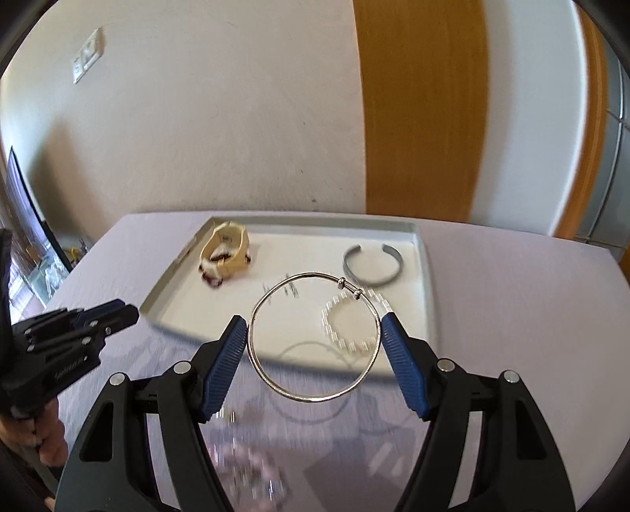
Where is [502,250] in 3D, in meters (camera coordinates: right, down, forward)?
(0.260, -0.008, 0.260)

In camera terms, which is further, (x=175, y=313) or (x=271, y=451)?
(x=175, y=313)

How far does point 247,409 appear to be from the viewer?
0.166m

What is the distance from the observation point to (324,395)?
17.1cm

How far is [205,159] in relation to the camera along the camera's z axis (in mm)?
373

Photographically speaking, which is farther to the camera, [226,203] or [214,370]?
[226,203]

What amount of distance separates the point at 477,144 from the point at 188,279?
417mm

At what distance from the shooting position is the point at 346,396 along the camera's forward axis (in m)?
0.168

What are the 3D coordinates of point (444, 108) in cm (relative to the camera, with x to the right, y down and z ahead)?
(15.7, -17.8, 22.0)

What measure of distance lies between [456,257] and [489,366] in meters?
0.145

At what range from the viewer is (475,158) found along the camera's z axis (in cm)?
24.7

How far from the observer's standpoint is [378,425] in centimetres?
14.6

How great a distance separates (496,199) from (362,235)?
0.223 meters

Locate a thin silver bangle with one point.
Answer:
(315, 337)

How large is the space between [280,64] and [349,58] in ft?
0.298

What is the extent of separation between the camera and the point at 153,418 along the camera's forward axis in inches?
6.01

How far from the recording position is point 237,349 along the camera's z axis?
9.9 centimetres
